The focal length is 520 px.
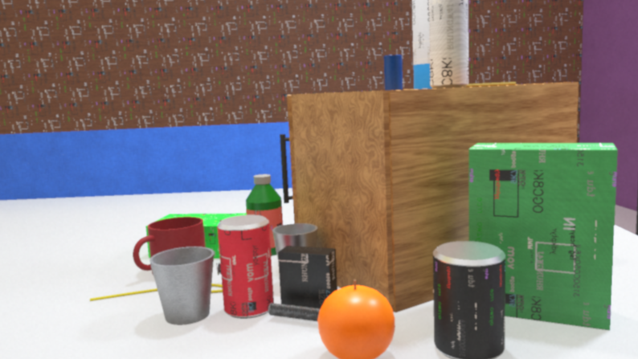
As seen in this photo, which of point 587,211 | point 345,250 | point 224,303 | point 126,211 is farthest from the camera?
point 126,211

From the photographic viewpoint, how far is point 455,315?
0.528 metres

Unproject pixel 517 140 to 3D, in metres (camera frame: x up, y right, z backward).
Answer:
(0.056, 0.288, -0.747)

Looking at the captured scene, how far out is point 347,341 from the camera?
515mm

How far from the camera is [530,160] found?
0.591m

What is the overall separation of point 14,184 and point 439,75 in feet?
4.606

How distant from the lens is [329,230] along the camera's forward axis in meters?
0.763

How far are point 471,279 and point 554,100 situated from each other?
0.403m

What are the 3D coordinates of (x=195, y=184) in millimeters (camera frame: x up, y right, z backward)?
(-14, -371, -1576)

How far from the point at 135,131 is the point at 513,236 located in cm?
123.7

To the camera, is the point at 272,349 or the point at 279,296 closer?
the point at 272,349

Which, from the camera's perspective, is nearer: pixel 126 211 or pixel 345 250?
pixel 345 250

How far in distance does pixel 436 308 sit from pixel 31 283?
0.655m

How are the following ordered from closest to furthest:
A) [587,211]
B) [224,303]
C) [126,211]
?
[587,211] → [224,303] → [126,211]

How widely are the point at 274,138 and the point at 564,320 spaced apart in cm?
107.0

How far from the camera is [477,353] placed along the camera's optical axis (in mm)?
526

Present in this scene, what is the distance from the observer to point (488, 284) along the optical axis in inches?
20.30

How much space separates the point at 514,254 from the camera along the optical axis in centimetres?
61.7

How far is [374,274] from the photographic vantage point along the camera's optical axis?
67.9 centimetres

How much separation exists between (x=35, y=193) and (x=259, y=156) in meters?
0.688

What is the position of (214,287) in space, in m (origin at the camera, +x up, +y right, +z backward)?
(-0.162, -0.156, -0.783)

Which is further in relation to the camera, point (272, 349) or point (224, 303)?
point (224, 303)

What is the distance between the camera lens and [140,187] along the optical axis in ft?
5.192
